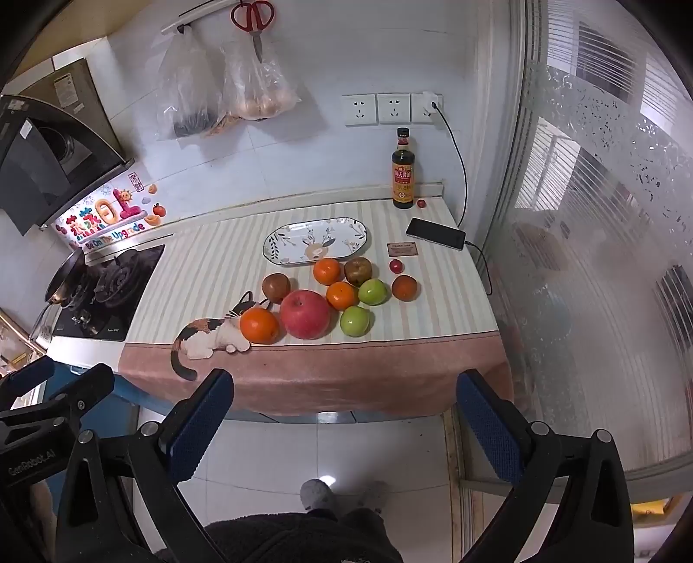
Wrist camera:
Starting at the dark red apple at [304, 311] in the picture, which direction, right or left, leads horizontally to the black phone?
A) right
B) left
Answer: A
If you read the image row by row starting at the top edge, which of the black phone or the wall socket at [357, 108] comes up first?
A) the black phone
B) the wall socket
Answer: B
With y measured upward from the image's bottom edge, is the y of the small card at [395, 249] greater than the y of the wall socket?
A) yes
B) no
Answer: B
